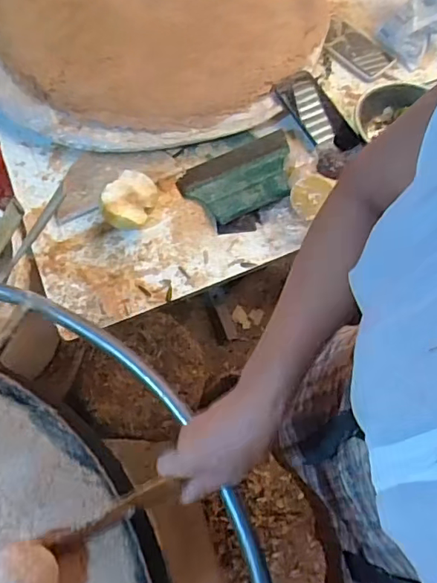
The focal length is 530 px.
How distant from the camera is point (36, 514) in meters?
0.504

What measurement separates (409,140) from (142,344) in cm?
92.2

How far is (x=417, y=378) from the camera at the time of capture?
1.037 ft

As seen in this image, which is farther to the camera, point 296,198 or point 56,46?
point 56,46

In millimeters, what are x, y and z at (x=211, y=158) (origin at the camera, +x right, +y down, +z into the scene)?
(-12, -225, 876)

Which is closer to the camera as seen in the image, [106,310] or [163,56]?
[106,310]

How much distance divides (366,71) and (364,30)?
108mm

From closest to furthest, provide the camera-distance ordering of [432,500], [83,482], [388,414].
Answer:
[432,500]
[388,414]
[83,482]

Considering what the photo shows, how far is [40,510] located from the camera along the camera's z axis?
1.656 ft

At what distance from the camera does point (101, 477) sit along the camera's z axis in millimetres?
516

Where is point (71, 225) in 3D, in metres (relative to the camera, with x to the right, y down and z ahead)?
(-0.232, -0.105, 0.837)

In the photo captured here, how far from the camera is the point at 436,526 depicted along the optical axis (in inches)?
11.73

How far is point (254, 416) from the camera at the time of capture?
47.1cm

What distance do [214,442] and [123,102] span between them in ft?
2.022

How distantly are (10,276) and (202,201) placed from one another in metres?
0.314

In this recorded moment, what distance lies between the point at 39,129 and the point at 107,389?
0.573 metres

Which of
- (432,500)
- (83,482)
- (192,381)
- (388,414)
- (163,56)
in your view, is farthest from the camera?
(192,381)

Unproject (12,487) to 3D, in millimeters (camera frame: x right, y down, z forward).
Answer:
(-192, 181, 513)

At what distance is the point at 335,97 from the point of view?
927 millimetres

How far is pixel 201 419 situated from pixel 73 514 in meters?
0.147

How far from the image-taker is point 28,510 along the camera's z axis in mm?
505

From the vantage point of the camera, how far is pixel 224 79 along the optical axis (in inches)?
34.36
